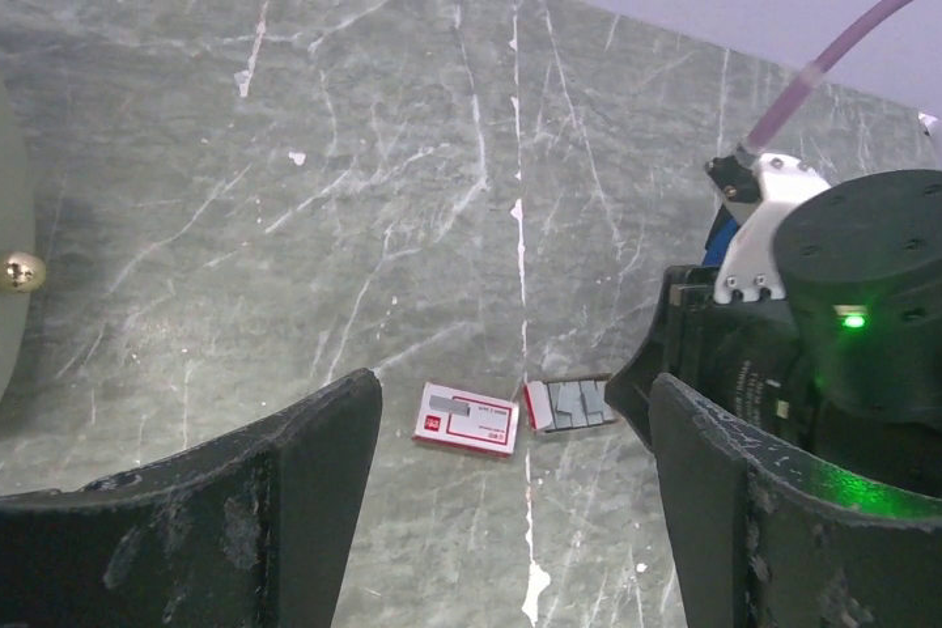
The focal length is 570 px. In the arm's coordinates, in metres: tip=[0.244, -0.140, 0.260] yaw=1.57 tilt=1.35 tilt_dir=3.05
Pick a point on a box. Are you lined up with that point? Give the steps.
Box: pixel (466, 419)
Where the gripper would land if it went straight down: (381, 500)
Gap right in the image ~ 0.048 m
Gap up in the image ~ 0.054 m
Image right, in the arm's axes = (cos(yaw), sin(yaw)) = (cos(1.57), sin(1.57)) = (0.001, 1.000)
Image up, in the arm's axes = (-sin(yaw), cos(yaw)) = (-1.000, 0.001)
Move = gap right * image right + gap up * image up = 0.048 * (0.001, 1.000) + 0.054 * (-1.000, 0.001) = (-0.054, 0.048) m
New position = tip + move = (0.244, -0.140) + (-0.054, 0.048) = (0.190, -0.092) m
Length of the move = sqrt((-0.054)**2 + 0.048**2) = 0.072 m
Lined up (within 0.02 m)? 0.072 >= 0.02, so no
